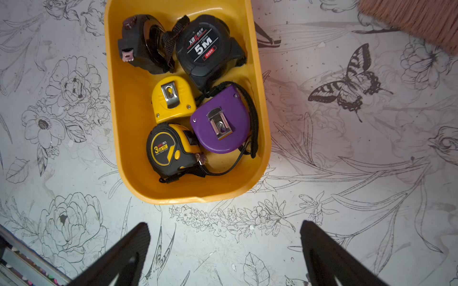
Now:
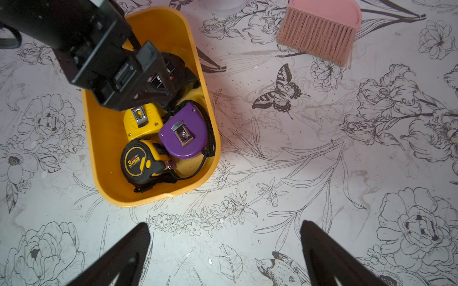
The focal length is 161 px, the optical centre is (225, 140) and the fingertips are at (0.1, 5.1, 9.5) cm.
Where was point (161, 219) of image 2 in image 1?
[184, 212]
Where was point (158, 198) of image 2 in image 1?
[186, 199]
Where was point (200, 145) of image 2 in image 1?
[238, 140]
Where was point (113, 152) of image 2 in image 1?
[138, 133]
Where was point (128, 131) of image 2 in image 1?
[156, 110]
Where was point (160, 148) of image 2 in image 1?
[191, 138]
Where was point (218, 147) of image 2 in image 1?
[268, 150]
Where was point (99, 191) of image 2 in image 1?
[122, 176]
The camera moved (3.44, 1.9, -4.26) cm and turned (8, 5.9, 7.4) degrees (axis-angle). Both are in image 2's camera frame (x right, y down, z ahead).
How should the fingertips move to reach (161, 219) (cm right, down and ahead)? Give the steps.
Match in image 1: (184, 212)
Lens distortion: small
Corrected for the turn = (184, 212) rotated by (-8, -5.9, -7.4) degrees = (174, 250)
Disparity in y = 250 − 219 = 31 px
Pixels from centre = 250 − 140 = 110 px
Depth = (focal length × move down − pixels from centre × move ahead) / disparity = (161 × 1.9 − 110 × (-4.26)) / 31 = (305.9 − (-468.6)) / 31 = 774.5 / 31 = 25.0 cm
Right of the camera ≈ -9.9 cm
Down from the camera ≈ 11.6 cm
Offset = (right, down, depth) − fingertips = (-9.9, 11.6, 25.0) − (0.1, 5.1, 9.5) = (-10.0, 6.5, 15.5) cm
If I closed now, would that point be between the fingertips? no
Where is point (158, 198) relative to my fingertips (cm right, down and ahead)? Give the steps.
Match in image 1: (186, 199)
Lens distortion: small
Corrected for the turn = (186, 199) rotated by (-8, -5.9, -7.4) degrees = (175, 235)
Disparity in y = 235 − 198 = 37 px
Pixels from centre = 235 − 140 = 95 px
Depth = (focal length × move down − pixels from centre × move ahead) / disparity = (161 × 1.9 − 95 × (-4.26)) / 37 = (305.9 − (-404.7)) / 37 = 710.6 / 37 = 19.2 cm
Right of the camera ≈ -7.9 cm
Down from the camera ≈ 6.5 cm
Offset = (right, down, depth) − fingertips = (-7.9, 6.5, 19.2) − (0.1, 5.1, 9.5) = (-8.0, 1.4, 9.7) cm
If I closed now, would that point be between the fingertips? no
